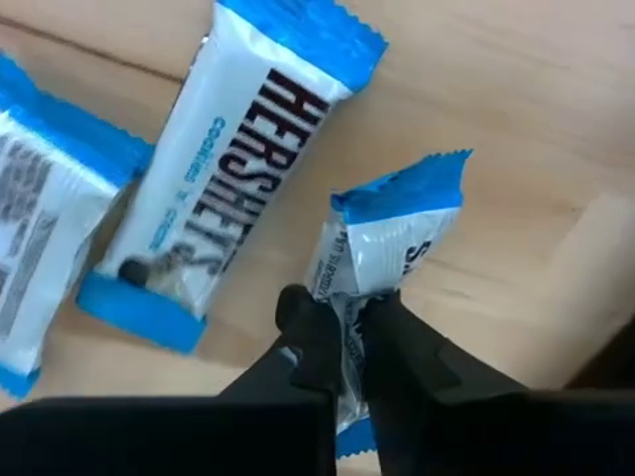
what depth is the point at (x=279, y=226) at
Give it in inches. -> 4.5
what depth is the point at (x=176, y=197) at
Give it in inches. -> 3.7
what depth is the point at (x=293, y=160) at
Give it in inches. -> 3.7
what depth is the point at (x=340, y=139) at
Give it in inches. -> 4.0
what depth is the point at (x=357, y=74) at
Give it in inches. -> 3.3
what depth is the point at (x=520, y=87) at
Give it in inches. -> 3.7
